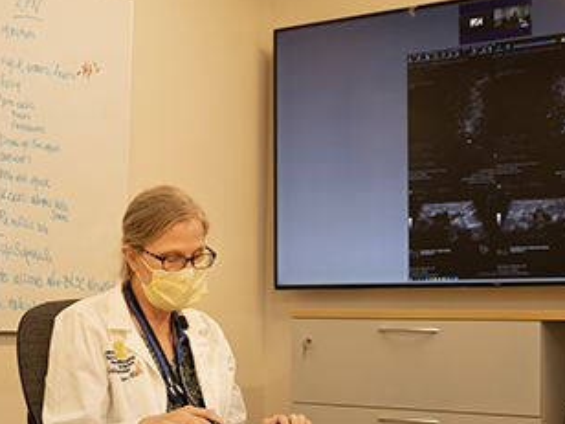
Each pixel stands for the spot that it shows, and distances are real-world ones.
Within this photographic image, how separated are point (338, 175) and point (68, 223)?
1276 mm

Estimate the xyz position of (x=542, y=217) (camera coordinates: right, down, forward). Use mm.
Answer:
(966, 19, 3873)

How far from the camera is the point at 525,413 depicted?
3438 millimetres

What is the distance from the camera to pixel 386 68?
4.23 meters

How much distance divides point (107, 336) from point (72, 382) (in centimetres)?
15

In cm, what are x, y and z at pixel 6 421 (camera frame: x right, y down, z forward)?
(-93, 70, 337)

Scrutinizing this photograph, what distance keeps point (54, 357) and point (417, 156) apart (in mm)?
2174

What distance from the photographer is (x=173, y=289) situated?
2552 mm

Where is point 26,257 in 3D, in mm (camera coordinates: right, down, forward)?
(-870, 156, 3390)

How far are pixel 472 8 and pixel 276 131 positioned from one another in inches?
40.0

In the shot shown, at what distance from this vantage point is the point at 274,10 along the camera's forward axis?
4.79m

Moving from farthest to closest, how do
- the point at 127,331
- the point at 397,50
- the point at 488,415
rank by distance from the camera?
1. the point at 397,50
2. the point at 488,415
3. the point at 127,331

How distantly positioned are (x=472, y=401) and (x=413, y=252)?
31.0 inches

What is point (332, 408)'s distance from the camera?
12.6 ft

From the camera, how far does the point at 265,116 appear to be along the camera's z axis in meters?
4.71

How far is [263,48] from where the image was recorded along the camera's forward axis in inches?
186

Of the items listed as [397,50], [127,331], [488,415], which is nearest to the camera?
[127,331]

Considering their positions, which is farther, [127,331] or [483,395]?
[483,395]

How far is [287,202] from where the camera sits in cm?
449

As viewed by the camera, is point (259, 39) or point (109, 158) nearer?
point (109, 158)

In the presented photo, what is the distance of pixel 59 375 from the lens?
2321 millimetres

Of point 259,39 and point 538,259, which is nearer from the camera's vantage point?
point 538,259

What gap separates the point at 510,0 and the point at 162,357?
2.21 meters
